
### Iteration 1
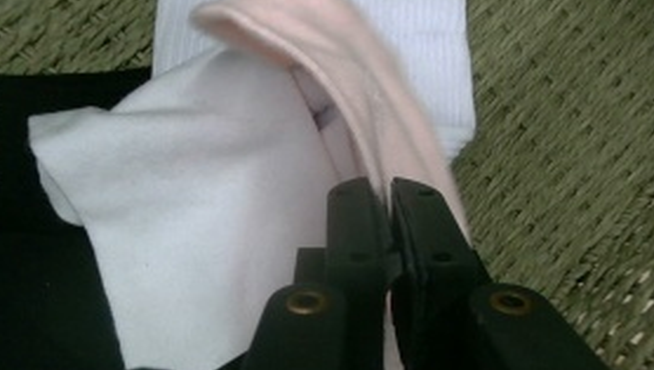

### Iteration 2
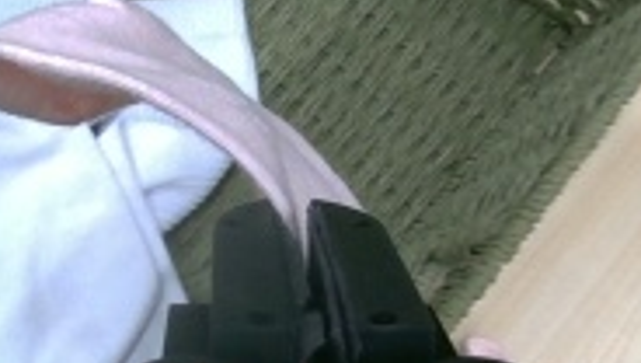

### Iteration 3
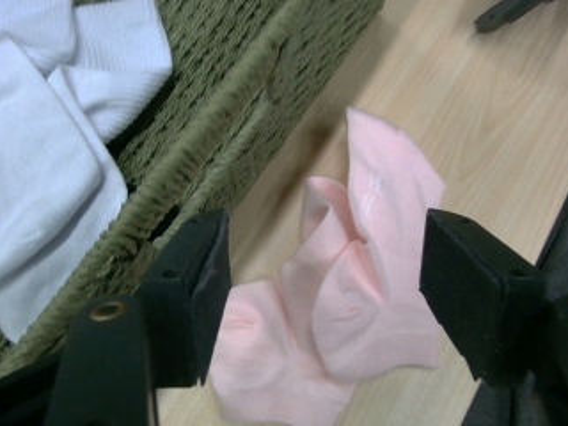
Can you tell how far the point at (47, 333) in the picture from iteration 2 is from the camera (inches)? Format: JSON {"value_in": 9.9}
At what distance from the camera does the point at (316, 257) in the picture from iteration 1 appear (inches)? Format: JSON {"value_in": 3.6}
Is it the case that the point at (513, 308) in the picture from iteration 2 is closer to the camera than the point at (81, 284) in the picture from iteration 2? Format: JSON {"value": false}
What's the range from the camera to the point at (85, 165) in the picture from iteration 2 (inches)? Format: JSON {"value_in": 10.6}
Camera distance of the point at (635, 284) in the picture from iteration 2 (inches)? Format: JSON {"value_in": 14.1}
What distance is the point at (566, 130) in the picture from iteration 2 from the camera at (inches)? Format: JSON {"value_in": 9.6}
